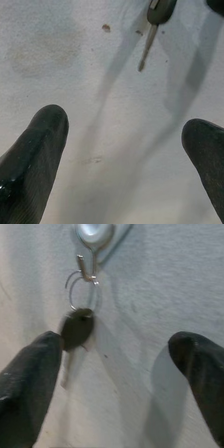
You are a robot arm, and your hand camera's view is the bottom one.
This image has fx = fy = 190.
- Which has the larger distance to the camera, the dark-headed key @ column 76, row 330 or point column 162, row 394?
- The dark-headed key @ column 76, row 330.
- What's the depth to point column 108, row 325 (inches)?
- About 5.3 in.
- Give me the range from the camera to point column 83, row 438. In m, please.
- I'd say 0.225 m.
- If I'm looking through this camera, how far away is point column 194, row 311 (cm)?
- About 9.1 cm from the camera.
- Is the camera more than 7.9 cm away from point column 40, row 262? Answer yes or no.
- yes
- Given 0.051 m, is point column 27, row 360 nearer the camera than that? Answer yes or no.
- no
